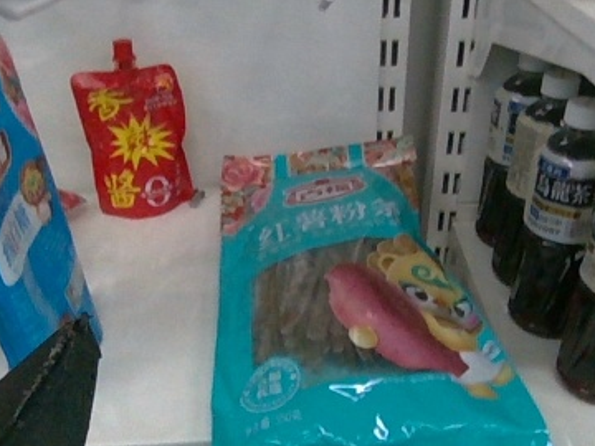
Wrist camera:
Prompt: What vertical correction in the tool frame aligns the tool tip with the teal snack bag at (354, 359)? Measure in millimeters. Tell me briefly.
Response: Around 236 millimetres down, I think.

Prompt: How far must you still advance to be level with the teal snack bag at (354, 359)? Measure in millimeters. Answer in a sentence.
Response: It's 238 millimetres.

